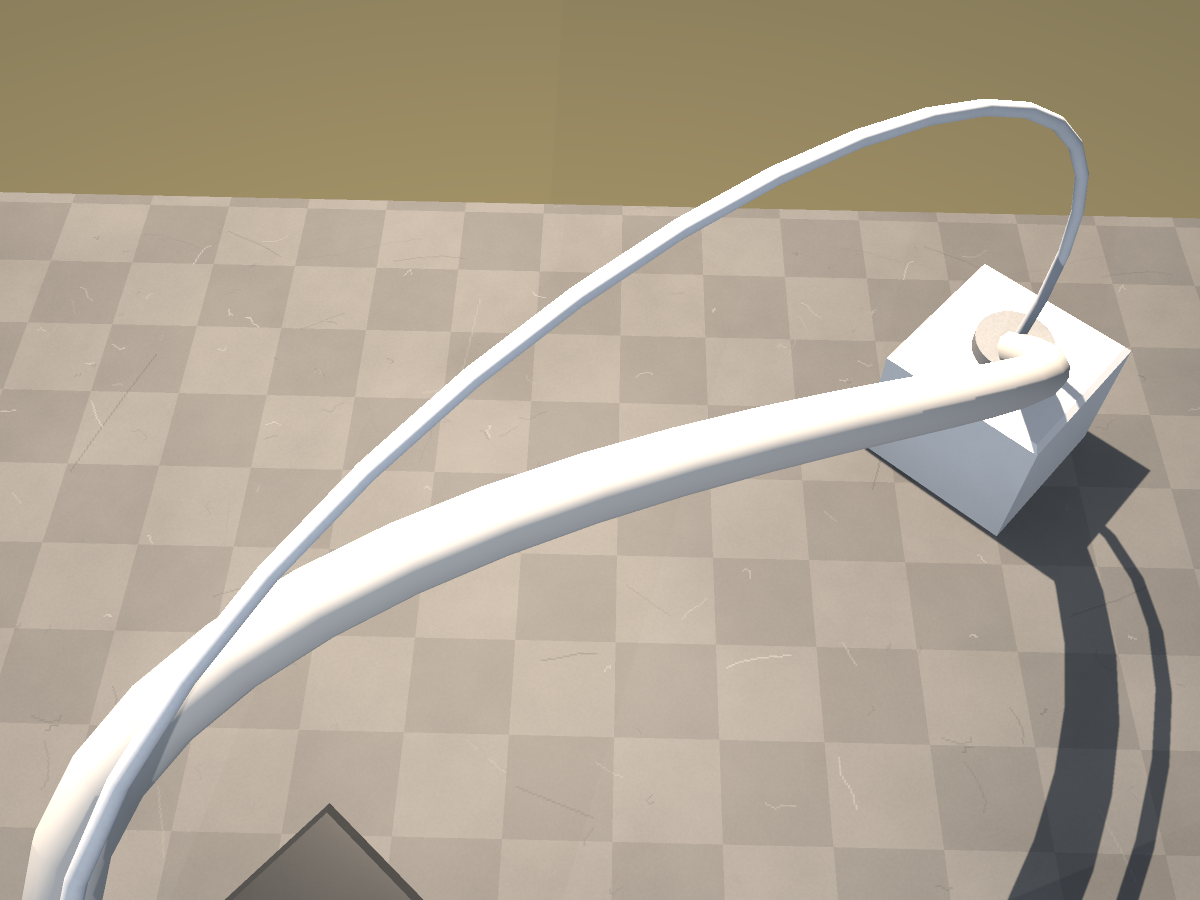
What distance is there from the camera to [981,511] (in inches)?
17.08

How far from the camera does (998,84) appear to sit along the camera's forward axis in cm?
192.1

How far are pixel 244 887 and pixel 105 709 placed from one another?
0.159 meters

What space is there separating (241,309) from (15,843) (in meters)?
0.212

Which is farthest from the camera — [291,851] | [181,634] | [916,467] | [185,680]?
[916,467]

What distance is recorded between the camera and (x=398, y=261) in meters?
0.511

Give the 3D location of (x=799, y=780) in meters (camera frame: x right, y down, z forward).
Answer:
(0.061, 0.101, 0.388)

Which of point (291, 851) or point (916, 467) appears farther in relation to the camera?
point (916, 467)

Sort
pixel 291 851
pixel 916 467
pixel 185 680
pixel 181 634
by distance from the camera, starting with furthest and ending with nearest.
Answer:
pixel 916 467
pixel 181 634
pixel 291 851
pixel 185 680

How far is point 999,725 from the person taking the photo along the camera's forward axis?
39.9 centimetres

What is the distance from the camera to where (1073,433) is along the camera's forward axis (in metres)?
0.433

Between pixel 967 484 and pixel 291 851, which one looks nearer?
pixel 291 851

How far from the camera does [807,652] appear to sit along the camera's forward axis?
1.354ft

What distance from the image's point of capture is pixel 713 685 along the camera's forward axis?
40.6 cm

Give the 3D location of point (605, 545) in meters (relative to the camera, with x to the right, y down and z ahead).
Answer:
(0.002, 0.033, 0.435)

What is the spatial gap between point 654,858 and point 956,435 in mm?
167

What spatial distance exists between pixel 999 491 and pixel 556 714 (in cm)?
16.3

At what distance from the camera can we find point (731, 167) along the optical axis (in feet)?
5.938

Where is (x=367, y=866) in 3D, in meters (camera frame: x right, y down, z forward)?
(-0.049, 0.087, 0.266)

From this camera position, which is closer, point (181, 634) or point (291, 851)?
point (291, 851)

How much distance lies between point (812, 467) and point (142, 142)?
1.622 metres

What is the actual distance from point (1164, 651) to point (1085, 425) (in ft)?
0.268

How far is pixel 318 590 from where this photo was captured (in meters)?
0.204
